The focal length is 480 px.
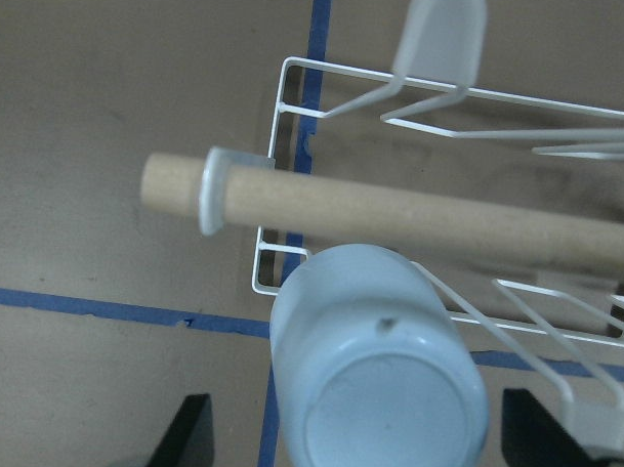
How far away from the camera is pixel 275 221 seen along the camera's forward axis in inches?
4.16

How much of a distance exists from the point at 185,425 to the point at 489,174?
0.717 feet

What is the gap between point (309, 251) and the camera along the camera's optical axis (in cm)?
28.0

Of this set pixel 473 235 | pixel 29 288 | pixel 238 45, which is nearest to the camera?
pixel 473 235

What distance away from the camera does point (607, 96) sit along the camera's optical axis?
0.878ft

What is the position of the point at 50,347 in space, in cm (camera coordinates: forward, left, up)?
(29.2, 15.9, -7.0)

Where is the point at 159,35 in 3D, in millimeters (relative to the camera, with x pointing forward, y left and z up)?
(267, 85, 111)

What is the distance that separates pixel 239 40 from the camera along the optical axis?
0.267 metres

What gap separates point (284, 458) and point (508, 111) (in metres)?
0.249

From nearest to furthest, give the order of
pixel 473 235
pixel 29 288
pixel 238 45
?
1. pixel 473 235
2. pixel 238 45
3. pixel 29 288

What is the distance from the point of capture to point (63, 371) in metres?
0.294

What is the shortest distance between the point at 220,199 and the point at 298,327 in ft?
0.183

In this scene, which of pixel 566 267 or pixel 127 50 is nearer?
pixel 566 267

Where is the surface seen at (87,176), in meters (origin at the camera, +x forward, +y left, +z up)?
(0.278, 0.130, 0.033)

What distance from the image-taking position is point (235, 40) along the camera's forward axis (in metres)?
0.267

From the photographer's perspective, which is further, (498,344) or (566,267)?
(498,344)

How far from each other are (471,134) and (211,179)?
0.209m

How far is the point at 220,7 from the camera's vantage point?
264 millimetres

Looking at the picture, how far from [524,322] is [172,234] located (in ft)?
0.709

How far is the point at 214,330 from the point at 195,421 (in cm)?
16.3

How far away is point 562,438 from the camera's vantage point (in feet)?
0.371

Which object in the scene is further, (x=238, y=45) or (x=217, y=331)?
(x=217, y=331)

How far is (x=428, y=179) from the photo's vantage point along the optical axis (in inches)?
10.85
